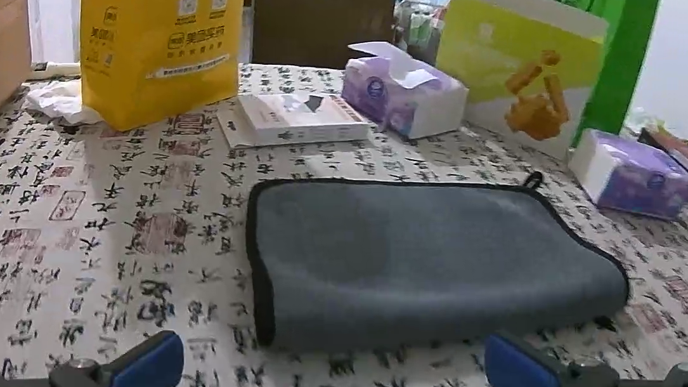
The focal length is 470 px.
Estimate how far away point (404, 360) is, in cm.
28.9
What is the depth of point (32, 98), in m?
0.490
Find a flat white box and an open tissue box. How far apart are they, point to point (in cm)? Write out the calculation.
Flat white box: at (296, 119), depth ≈ 50.4 cm
Open tissue box: at (401, 94), depth ≈ 53.2 cm
Gap across the image ≈ 12.4 cm
Depth gap = 53.2 − 50.4 = 2.8 cm
Total distance = √(gap across the image² + depth gap²) = √(12.4² + 2.8²) = 12.7 cm
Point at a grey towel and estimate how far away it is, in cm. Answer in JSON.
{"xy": [420, 258], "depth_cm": 35.0}
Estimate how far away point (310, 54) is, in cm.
124.5
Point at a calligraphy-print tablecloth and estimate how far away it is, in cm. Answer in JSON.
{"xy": [52, 240], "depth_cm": 32.8}
